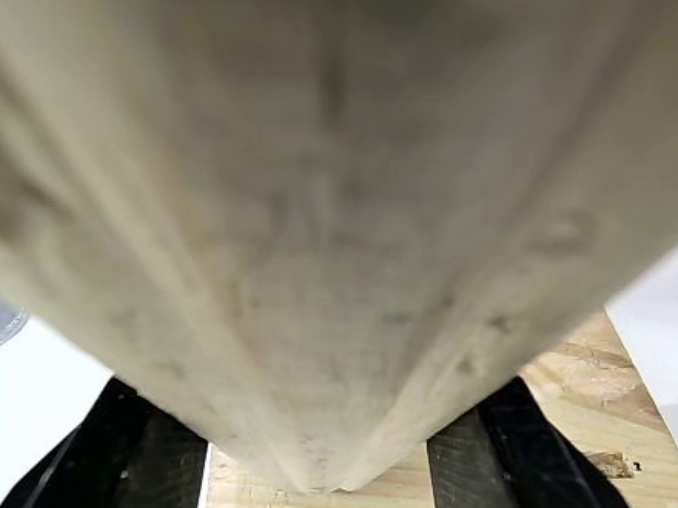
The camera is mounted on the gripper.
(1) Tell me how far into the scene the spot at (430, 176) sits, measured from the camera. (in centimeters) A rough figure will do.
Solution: 4
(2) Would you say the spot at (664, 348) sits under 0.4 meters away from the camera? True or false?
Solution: True.
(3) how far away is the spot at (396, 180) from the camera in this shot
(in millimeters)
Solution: 38
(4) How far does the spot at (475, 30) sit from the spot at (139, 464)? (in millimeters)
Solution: 60
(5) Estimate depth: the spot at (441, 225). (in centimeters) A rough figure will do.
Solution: 4
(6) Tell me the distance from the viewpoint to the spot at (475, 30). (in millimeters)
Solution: 33
